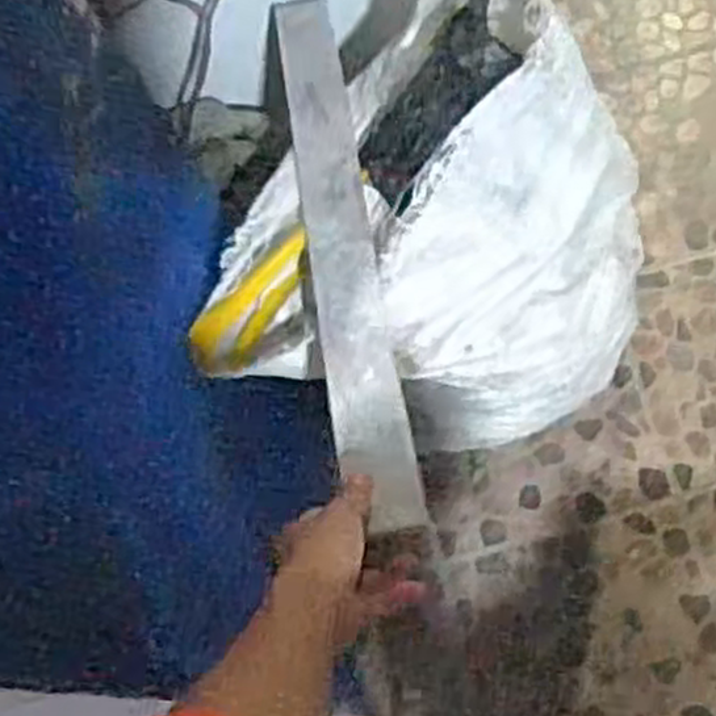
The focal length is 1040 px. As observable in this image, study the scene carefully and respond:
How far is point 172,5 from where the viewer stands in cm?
110.5

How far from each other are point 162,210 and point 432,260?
0.234 metres

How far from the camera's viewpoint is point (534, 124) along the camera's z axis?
94.5cm

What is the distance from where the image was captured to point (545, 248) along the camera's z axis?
976 mm

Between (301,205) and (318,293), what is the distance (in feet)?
0.430

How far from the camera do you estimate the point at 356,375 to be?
2.659ft

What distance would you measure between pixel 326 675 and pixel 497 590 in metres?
0.860

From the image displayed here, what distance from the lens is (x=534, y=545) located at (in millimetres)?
1385

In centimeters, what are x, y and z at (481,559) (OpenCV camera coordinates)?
(16.9, 27.2, 139.6)

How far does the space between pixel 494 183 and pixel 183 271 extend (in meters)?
0.286

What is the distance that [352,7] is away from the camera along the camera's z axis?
45.70 inches

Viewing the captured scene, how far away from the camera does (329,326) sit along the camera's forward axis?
843mm

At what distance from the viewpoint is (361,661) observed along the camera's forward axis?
128.5 centimetres

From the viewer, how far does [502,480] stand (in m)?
1.408

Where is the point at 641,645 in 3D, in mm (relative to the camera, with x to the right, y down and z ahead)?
(358, 363, 1278)

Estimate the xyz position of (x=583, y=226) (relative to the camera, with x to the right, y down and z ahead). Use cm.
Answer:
(22.1, -12.8, 100.2)
